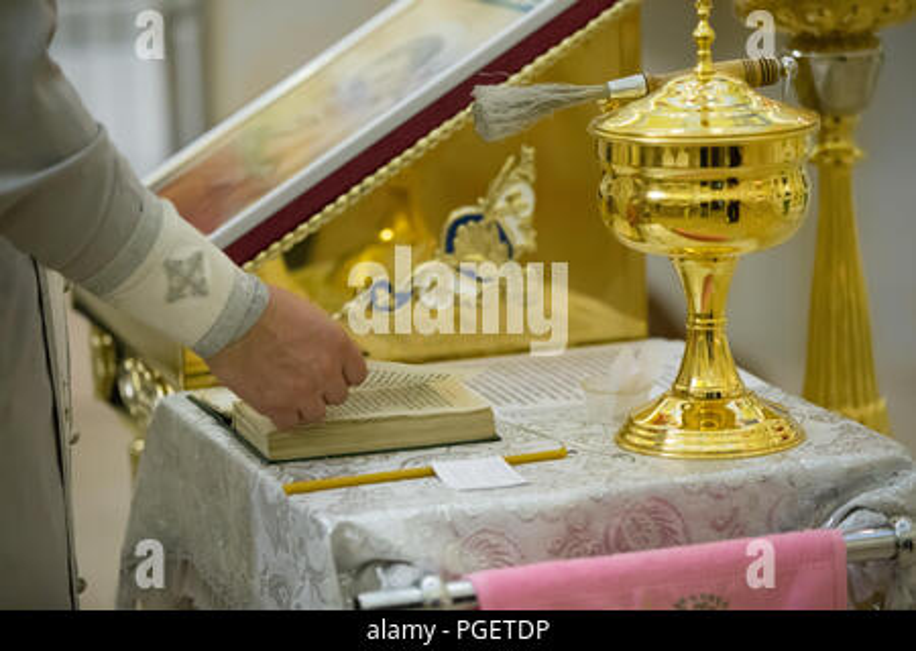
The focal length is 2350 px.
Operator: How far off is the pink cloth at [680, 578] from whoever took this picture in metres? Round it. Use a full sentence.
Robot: The pink cloth at [680, 578] appears at a camera distance of 1.6 meters.
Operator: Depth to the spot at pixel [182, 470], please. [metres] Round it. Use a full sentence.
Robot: The spot at pixel [182, 470] lies at roughly 1.9 meters from the camera.
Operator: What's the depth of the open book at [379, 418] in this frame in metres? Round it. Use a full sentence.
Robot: From the look of it, the open book at [379, 418] is 1.7 meters from the camera.
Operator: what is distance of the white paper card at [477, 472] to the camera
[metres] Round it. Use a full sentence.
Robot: The distance from the camera to the white paper card at [477, 472] is 1.7 meters.
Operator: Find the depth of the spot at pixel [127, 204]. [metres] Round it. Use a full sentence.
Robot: The spot at pixel [127, 204] lies at roughly 1.6 meters from the camera.
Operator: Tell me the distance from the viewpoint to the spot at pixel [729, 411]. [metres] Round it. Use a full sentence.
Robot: The depth of the spot at pixel [729, 411] is 1.7 meters.
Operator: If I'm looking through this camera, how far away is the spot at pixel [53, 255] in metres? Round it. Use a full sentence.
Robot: The scene depth at the spot at pixel [53, 255] is 1.5 meters.
